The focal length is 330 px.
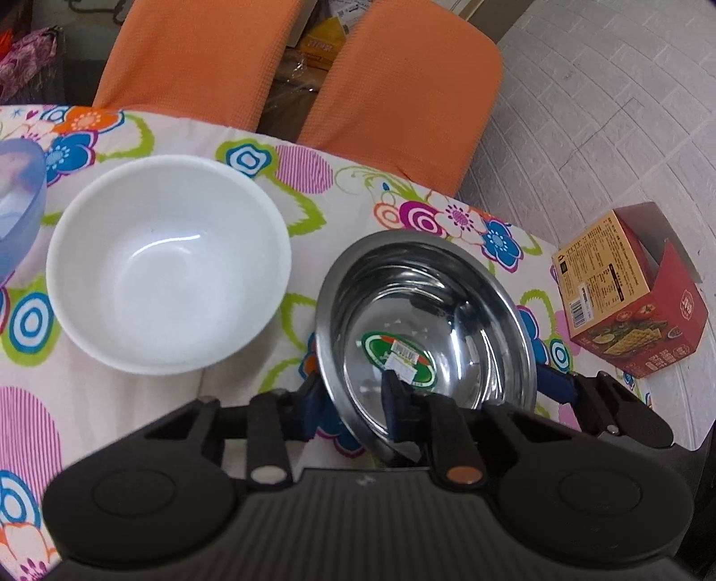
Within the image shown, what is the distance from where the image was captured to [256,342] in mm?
173

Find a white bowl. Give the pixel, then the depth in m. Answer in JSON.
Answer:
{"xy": [170, 268], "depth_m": 0.166}

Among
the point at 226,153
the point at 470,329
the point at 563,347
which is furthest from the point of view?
the point at 563,347

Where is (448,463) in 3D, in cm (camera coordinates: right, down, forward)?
(1.7, 3.6, 6.4)

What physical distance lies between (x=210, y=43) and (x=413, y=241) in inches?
23.48

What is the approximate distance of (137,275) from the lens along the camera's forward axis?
6.07 inches

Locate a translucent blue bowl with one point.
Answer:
(18, 219)

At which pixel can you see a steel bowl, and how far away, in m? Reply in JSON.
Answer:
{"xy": [425, 313], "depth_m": 0.207}

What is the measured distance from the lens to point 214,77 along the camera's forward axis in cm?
47.7

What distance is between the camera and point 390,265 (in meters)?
0.189

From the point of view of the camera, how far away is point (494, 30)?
814 millimetres

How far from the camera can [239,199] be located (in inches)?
6.22

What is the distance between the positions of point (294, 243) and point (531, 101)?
2.803 feet

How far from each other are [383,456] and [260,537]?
91mm

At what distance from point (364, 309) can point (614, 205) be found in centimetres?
59.0

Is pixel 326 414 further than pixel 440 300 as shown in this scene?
No

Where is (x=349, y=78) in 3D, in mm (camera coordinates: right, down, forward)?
(-39, -431, 556)

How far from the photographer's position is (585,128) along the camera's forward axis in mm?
556

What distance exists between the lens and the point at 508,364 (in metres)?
0.189

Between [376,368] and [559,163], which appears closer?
[376,368]
